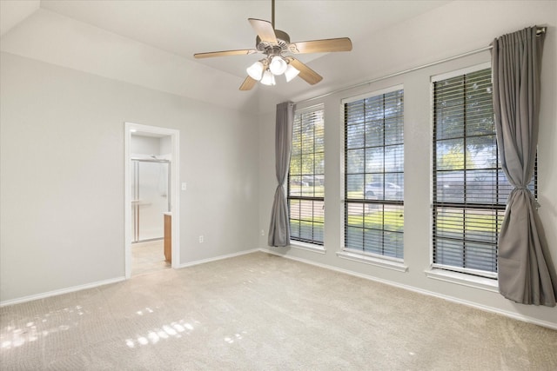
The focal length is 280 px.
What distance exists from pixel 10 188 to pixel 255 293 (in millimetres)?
2874

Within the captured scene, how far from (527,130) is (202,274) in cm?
402

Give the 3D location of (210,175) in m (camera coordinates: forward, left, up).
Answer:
(4.71, 1.16, 0.18)

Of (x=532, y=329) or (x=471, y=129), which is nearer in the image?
(x=532, y=329)

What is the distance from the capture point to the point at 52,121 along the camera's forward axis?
126 inches

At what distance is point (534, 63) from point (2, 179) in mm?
5261

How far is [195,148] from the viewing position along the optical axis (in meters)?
4.50

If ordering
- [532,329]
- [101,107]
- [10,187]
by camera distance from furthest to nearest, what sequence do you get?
[101,107], [10,187], [532,329]

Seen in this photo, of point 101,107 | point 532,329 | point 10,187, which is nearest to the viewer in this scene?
point 532,329

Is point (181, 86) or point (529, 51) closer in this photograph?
point (529, 51)

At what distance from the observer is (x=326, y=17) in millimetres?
2928

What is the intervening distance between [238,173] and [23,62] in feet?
10.3

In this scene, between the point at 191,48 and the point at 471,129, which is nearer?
the point at 471,129

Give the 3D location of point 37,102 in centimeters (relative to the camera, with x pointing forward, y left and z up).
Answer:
(310, 270, 93)

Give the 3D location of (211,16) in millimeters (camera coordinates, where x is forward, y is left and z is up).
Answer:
(2898, 707, 1769)

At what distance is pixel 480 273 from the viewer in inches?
114

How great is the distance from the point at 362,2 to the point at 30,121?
3.72 metres

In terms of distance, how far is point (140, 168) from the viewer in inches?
245

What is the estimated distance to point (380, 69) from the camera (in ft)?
11.4

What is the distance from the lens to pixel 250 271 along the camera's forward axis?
4082 millimetres

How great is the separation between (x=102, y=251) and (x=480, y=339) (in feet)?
13.6

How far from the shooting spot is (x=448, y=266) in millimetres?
3117

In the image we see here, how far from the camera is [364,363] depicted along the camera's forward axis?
1980 millimetres
